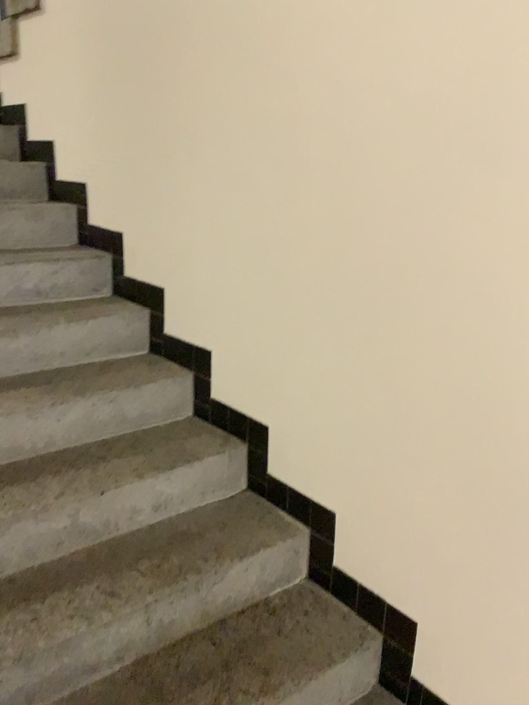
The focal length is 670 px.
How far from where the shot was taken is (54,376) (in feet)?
7.33

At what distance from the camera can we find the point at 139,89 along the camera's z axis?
7.57ft

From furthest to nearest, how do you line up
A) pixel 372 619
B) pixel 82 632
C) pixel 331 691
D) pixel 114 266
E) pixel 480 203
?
pixel 114 266, pixel 372 619, pixel 331 691, pixel 82 632, pixel 480 203

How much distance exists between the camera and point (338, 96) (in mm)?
1614

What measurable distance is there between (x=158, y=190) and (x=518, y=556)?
161 cm

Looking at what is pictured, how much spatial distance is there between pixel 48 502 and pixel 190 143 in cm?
117

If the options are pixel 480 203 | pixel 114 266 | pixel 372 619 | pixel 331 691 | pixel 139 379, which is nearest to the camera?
pixel 480 203

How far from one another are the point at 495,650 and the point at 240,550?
68 cm

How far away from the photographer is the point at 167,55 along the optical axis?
2145 millimetres

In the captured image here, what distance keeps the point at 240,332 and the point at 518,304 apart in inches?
36.7

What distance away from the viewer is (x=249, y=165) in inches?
75.4

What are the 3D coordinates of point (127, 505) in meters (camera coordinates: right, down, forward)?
(-0.39, 0.43, 1.87)

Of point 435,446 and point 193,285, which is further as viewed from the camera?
point 193,285

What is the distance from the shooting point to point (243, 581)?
1830 millimetres

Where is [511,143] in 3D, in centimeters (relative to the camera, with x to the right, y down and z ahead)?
(47, -40, 129)

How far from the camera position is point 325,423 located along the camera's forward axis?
183 centimetres

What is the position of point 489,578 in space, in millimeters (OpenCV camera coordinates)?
(493, 495, 1479)

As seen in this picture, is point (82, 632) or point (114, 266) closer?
point (82, 632)

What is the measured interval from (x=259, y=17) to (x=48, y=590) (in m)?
1.56

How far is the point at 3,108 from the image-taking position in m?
3.32

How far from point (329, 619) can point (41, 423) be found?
993 mm

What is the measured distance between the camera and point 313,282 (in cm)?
179

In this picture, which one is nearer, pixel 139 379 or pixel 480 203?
pixel 480 203
